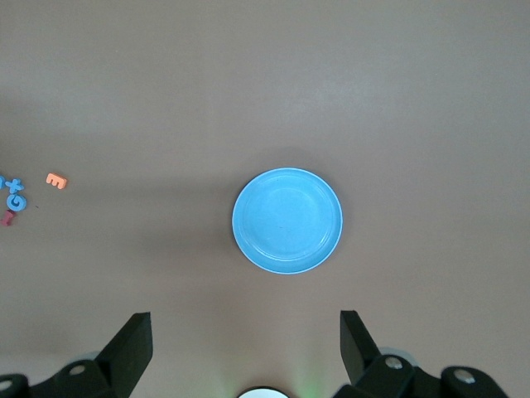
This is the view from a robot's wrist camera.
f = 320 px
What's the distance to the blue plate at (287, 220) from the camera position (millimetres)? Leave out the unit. 592
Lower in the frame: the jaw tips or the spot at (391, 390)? The spot at (391, 390).
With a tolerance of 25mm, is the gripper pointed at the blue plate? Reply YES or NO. NO.
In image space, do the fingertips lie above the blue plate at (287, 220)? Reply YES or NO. NO.
